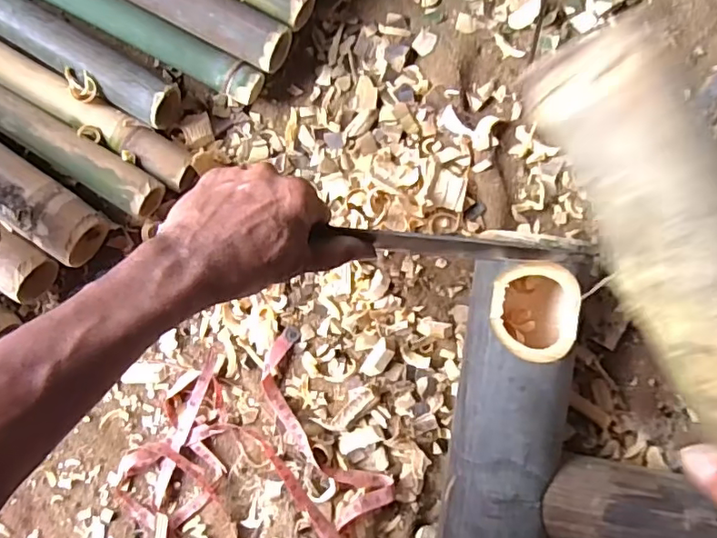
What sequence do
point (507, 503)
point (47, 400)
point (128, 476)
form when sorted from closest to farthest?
point (47, 400) < point (507, 503) < point (128, 476)

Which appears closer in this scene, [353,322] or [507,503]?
[507,503]

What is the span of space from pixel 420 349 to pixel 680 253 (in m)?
0.240

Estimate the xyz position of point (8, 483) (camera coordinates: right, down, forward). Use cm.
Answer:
(-18.7, 11.6, 26.9)

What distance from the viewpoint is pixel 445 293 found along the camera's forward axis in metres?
0.504

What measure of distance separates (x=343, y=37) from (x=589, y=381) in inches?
14.04

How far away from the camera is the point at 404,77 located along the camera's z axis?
50.0cm

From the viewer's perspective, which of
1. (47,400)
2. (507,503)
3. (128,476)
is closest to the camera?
(47,400)

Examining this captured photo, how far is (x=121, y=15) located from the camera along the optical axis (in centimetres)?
45.6

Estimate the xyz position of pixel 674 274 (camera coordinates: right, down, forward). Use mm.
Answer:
(144, 2, 300)

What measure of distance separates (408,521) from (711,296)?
30.7cm

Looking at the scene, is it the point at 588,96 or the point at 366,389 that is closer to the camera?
the point at 588,96

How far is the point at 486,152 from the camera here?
0.501m

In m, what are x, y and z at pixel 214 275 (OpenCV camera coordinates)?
(-0.091, 0.004, 0.337)

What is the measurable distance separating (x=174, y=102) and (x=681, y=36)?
42.5 cm

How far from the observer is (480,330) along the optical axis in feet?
1.463

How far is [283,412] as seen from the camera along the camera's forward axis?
0.485 m

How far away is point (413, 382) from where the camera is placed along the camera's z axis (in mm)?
501

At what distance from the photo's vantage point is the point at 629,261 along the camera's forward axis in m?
0.323

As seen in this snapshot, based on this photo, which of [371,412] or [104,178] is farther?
[371,412]

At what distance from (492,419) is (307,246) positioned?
0.187 m

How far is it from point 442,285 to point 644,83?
0.815 feet

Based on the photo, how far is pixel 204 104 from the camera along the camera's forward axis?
489 millimetres
